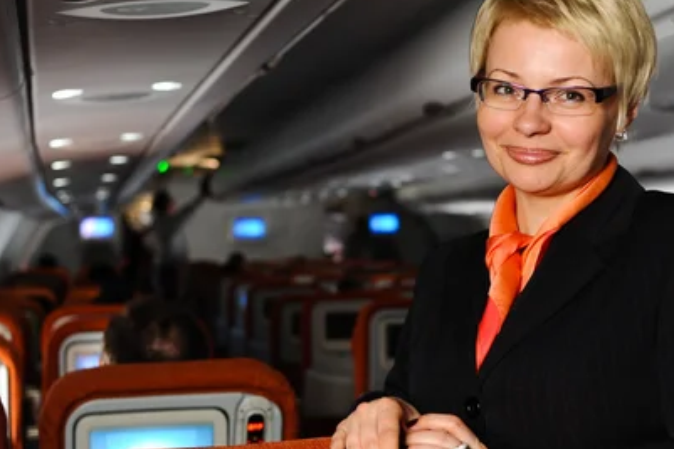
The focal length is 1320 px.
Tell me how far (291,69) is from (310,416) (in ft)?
12.3

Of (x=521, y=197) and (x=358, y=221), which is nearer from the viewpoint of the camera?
(x=521, y=197)

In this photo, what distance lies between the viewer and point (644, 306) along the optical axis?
1.77 metres

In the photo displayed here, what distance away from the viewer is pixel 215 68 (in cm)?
636

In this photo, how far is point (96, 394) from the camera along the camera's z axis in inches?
146

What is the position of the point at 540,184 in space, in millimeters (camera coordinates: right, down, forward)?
(293, -58, 1905)

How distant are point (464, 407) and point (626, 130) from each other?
18.8 inches

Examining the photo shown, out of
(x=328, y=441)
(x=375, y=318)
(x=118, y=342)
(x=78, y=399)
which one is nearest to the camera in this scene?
(x=328, y=441)

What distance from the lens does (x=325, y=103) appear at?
12941 millimetres

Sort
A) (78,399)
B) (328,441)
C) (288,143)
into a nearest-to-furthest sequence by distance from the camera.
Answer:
(328,441) < (78,399) < (288,143)

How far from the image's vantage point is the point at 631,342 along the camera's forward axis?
5.80 feet

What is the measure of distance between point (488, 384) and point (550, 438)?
0.37 ft

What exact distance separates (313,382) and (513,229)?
6.67 meters

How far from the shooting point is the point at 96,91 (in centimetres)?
693

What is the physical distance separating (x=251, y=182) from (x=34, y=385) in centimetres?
1272

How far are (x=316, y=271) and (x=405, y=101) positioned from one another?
7682 millimetres

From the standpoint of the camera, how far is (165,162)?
1429cm

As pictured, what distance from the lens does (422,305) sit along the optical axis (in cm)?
210

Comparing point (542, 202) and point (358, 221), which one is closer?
point (542, 202)

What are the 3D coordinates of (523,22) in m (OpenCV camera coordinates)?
(0.26, -0.29, 1.87)

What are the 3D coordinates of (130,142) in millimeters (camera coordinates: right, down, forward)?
(-1676, -667, 10759)

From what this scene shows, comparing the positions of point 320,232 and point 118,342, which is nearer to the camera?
point 118,342

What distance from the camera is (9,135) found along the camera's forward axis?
8.40 metres
